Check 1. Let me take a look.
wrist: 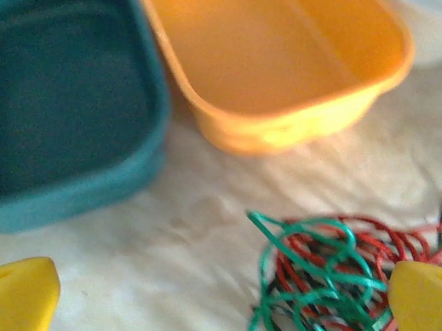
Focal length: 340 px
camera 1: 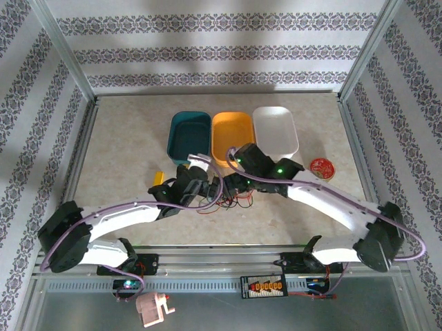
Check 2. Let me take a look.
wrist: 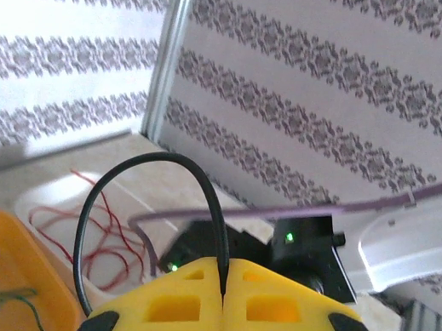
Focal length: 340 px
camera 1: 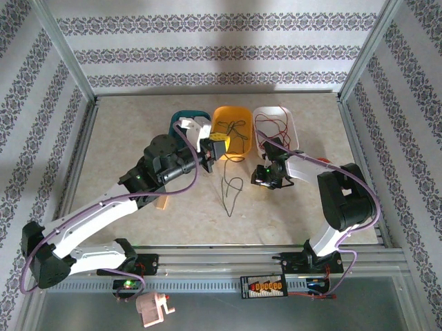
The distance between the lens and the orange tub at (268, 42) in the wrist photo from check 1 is 30.7 cm.
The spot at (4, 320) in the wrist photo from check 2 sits 40.3 cm from the camera.
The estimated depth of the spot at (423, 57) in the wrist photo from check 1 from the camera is 27.6 cm.
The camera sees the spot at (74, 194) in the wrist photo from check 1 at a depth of 19.5 cm.
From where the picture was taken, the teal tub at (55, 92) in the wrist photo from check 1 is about 28.1 cm away.
